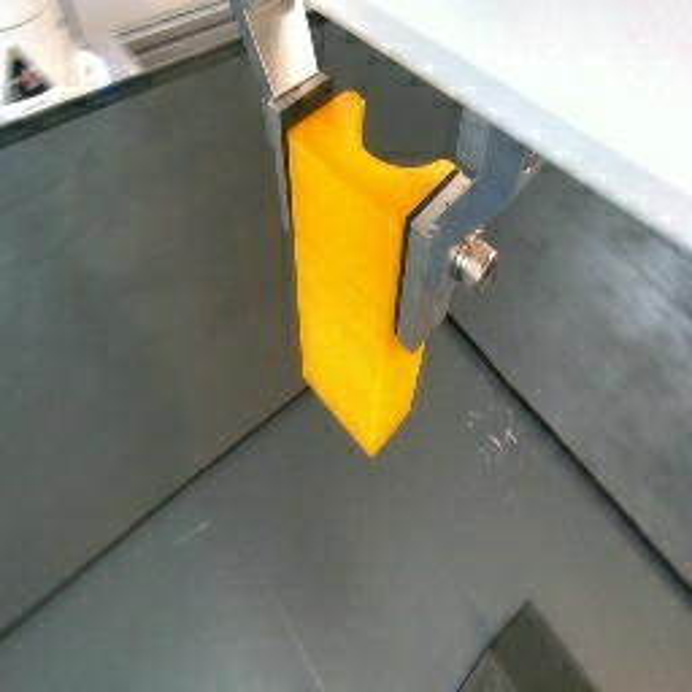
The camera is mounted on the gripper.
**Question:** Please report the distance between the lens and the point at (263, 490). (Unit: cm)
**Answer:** 33.8 cm.

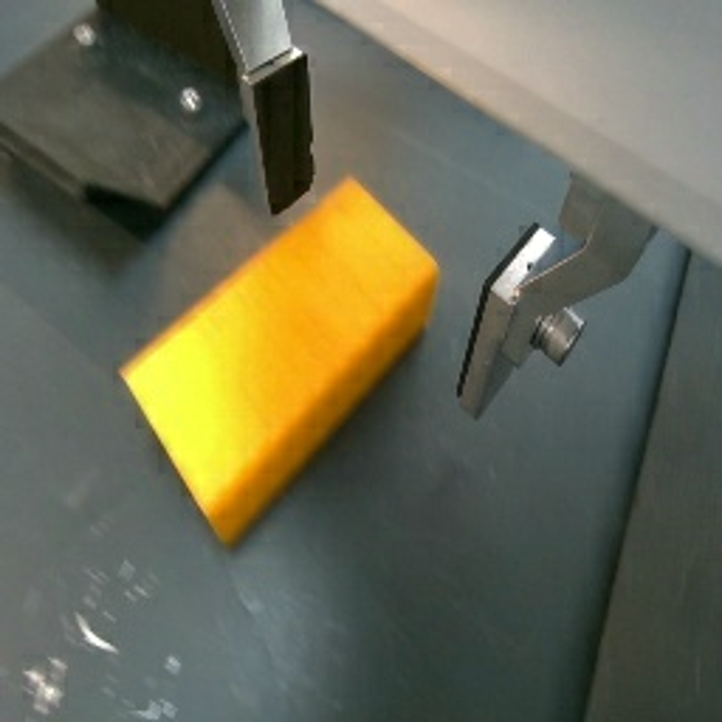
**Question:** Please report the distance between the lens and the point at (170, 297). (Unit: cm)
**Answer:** 18.3 cm.

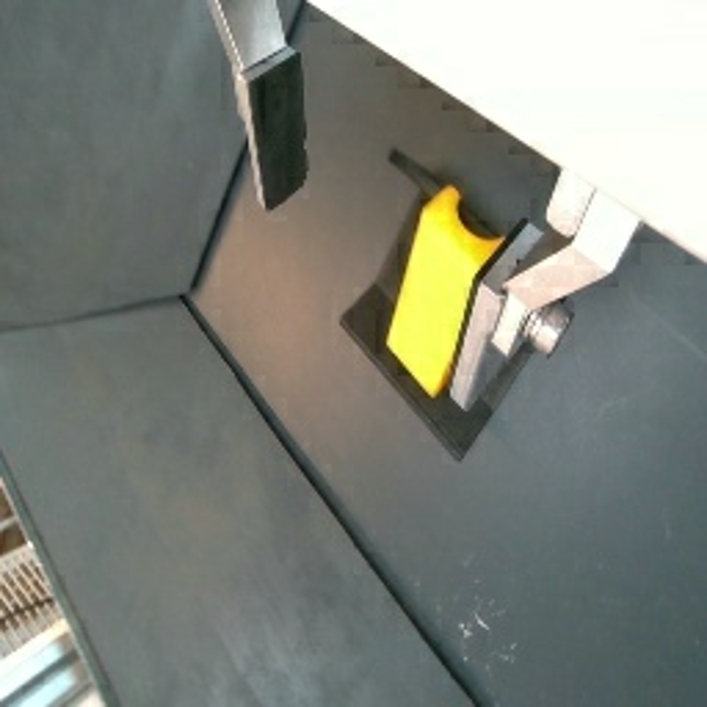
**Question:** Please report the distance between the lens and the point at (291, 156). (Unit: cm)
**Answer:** 15.3 cm.

